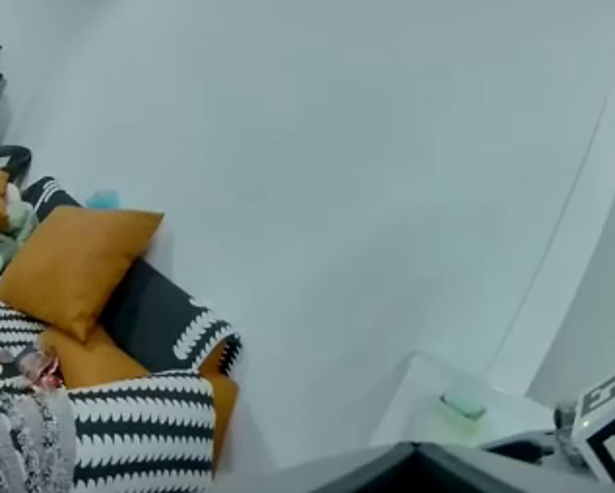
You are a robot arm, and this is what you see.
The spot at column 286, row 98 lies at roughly 78 centimetres from the camera.
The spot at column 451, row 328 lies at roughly 50 centimetres from the camera.
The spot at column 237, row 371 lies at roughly 71 centimetres from the camera.
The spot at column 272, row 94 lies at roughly 81 centimetres from the camera.
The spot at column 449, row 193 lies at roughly 55 centimetres from the camera.
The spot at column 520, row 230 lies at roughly 48 centimetres from the camera.
